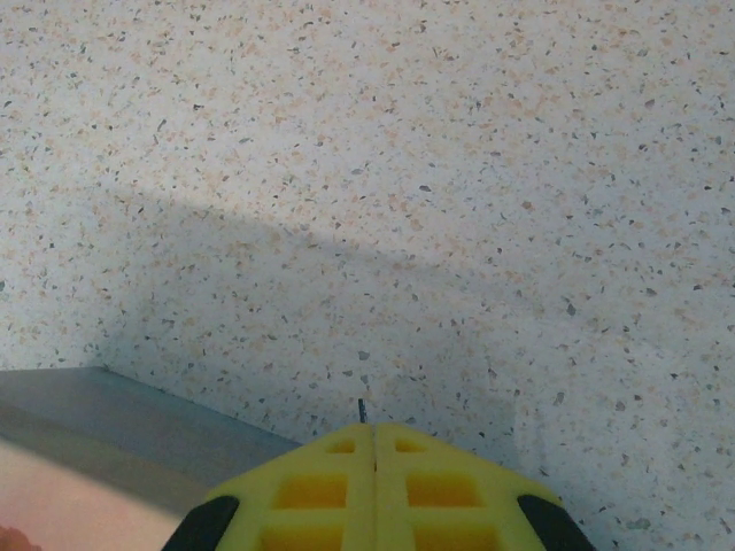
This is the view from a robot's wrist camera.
1. I want to know how far the spot at (643, 99) is from the camera.
It's 17.1 cm away.
2. What's the camera's distance to the spot at (245, 249)?
Estimated at 18.7 cm.
3. Using depth, how far is the spot at (449, 200) from the spot at (488, 86)?
The distance is about 5.1 cm.
